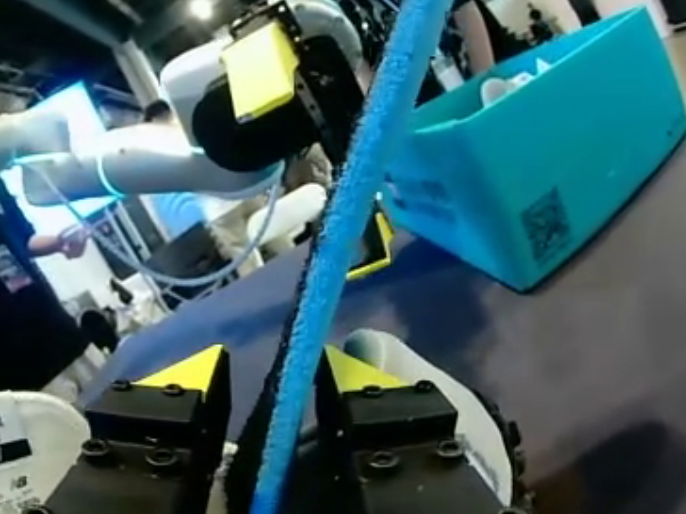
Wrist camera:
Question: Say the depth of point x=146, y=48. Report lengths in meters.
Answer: 5.58 m

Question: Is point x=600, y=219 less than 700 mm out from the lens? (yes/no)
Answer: Yes

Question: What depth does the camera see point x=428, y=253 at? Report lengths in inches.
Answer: 18 in

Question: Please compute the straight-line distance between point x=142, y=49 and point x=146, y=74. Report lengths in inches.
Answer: 22 in

